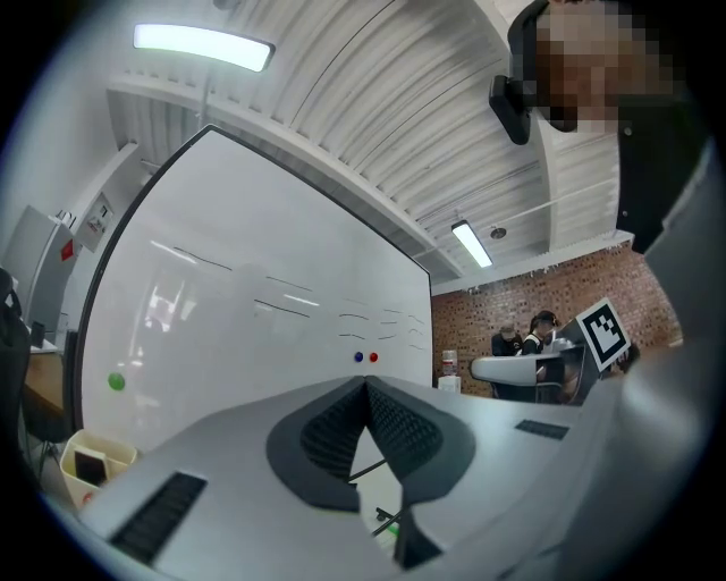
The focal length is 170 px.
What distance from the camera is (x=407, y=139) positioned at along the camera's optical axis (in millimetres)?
1275

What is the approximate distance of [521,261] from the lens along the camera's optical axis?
2.656 m

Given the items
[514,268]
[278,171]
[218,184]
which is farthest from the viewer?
[514,268]

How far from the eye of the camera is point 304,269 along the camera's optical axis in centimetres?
43.0

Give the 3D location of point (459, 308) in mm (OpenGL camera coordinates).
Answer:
(2002, -406, -3256)

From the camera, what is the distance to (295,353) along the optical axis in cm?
36.5

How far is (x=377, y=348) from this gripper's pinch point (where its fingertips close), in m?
0.480

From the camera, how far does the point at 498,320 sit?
2657 millimetres

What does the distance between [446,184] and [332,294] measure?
2.022 metres

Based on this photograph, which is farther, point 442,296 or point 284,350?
point 442,296

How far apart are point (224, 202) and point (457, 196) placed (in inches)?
91.84

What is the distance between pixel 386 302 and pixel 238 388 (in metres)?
0.532

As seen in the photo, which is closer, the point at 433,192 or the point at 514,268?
the point at 433,192

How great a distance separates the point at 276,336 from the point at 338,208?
468 mm

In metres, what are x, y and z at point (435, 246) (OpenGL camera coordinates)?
(1.155, 0.673, -2.595)

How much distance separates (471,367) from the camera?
168 mm

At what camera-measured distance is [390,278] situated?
0.715 metres

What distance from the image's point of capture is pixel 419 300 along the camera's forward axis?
87.1 centimetres

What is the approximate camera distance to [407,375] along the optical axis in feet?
2.181

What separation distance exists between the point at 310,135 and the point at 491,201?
7.392 feet

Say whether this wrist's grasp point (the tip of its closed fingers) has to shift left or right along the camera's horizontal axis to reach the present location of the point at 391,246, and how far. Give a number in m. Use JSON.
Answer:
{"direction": "right", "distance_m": 0.126}

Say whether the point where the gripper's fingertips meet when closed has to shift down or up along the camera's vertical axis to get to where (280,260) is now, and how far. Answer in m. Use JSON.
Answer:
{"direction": "up", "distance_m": 0.121}

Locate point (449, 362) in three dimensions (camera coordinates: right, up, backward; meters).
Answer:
(1.676, -1.438, -2.961)

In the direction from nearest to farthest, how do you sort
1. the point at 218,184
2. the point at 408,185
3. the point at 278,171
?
the point at 218,184
the point at 278,171
the point at 408,185

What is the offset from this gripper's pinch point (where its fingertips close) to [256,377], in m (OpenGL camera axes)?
(-0.224, -0.127, -0.182)

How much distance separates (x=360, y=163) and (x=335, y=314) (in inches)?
69.84
